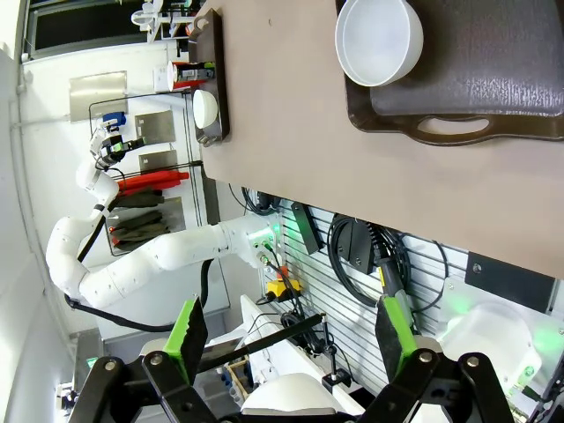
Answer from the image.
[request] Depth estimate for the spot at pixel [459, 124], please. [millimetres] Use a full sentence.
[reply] The distance between the lens and the spot at pixel [459, 124] is 276 mm.
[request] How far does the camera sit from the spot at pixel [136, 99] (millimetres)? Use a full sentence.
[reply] The distance from the camera to the spot at pixel [136, 99] is 3472 mm.
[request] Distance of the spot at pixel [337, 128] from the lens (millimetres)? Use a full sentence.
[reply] Looking through the camera, the spot at pixel [337, 128] is about 452 mm away.
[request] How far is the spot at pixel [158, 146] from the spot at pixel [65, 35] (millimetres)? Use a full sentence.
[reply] Going straight from the spot at pixel [158, 146] to the spot at pixel [65, 35] covers 1932 mm.
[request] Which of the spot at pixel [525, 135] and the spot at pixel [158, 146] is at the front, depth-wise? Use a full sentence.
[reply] Looking at the spot at pixel [525, 135] and the spot at pixel [158, 146], what sits nearer the lens is the spot at pixel [525, 135].
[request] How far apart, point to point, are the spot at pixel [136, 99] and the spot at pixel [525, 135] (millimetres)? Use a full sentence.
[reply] Measured in 3D, the distance from the spot at pixel [136, 99] to the spot at pixel [525, 135] is 4086 mm.
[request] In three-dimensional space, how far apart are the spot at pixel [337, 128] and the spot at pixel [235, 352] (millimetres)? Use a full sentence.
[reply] From the spot at pixel [337, 128] to the spot at pixel [235, 352] it is 483 mm.
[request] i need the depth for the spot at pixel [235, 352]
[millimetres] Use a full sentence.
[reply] The distance between the lens and the spot at pixel [235, 352] is 627 mm.
